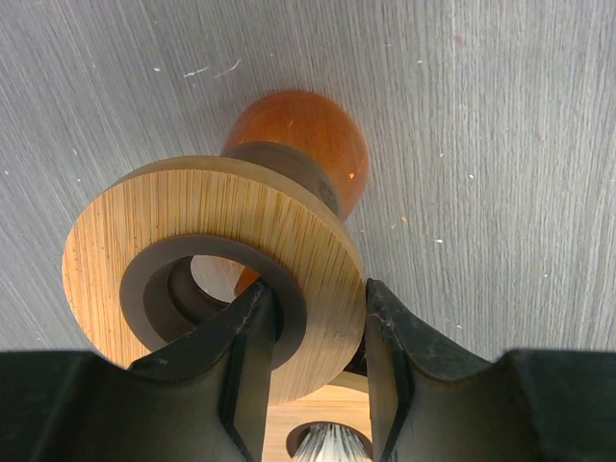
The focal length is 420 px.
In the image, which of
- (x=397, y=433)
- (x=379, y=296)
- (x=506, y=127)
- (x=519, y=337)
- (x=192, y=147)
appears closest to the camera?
(x=397, y=433)

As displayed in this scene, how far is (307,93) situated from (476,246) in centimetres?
15.1

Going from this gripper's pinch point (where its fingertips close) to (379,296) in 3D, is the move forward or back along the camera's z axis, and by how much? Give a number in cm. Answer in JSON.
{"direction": "back", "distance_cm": 3.2}

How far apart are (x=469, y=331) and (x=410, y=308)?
0.164 feet

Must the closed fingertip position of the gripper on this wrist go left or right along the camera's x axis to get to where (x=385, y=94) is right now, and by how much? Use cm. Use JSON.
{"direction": "right", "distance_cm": 4.2}

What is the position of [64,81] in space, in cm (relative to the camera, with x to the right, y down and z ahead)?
(-15.5, -9.6, 27.1)

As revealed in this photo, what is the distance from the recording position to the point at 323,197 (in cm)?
16.4

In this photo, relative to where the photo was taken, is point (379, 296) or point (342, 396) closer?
point (379, 296)

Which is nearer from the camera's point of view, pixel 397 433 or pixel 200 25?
pixel 397 433

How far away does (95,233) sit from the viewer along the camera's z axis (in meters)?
0.126

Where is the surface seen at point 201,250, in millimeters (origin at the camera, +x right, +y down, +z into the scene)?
(-32, 6, 125)

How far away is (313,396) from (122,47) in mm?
235

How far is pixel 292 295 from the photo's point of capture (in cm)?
13.0

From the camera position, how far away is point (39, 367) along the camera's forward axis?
3.4cm

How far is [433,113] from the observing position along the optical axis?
241 mm

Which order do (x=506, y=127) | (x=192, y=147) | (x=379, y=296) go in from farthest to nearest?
(x=192, y=147) → (x=506, y=127) → (x=379, y=296)

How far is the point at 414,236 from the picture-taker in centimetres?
28.2

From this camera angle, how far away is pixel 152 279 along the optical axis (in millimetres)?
136

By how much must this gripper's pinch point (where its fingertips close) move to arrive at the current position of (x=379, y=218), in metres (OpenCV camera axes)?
(0.045, -0.028, 0.131)

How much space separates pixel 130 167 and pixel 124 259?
0.185 metres

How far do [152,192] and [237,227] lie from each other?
2.5 centimetres

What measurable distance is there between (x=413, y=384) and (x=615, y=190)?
25.4cm

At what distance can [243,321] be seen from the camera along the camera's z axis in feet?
0.324

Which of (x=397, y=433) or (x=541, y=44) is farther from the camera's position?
(x=541, y=44)

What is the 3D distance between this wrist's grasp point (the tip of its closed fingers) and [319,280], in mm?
21

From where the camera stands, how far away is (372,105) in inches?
9.65

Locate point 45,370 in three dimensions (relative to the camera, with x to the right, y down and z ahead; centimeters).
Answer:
(-2.1, 1.1, 3.4)
